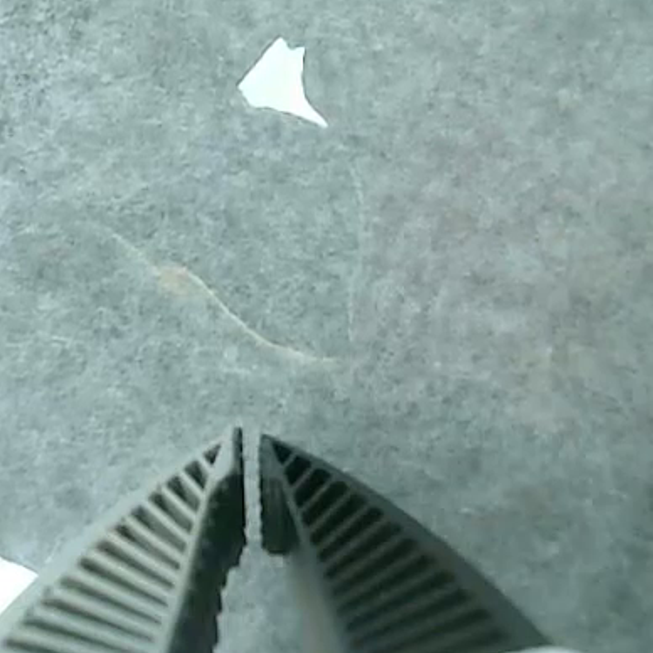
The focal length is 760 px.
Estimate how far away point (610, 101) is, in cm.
16.0
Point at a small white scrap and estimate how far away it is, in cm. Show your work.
Position in the image: (280, 83)
Endpoints: (280, 112), (299, 45)
Apparent size = sqrt((299 - 280)**2 + (112 - 45)**2) = 70 px
Actual size ~ 1.6 cm
Distance from the camera = focal length * actual size / apparent size = 760 * 1.6 / 70 = 17.4 cm
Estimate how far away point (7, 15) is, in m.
0.169
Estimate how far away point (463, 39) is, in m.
0.164
